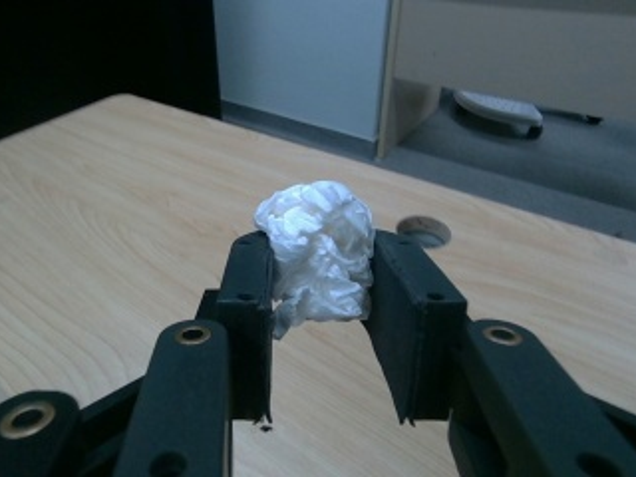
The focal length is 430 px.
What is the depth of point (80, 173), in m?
0.509
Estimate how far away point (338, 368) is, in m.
0.289
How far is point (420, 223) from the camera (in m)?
0.407
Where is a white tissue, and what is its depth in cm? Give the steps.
Location: (315, 219)
Edges: (307, 185), (330, 318)
Span in pixels = √((330 − 307)² + (318 − 185)²) = 135 px
Physical span ≈ 3.2 cm
Depth = focal length × physical span ÷ span in pixels = 430 × 3.2 ÷ 135 = 10.2 cm
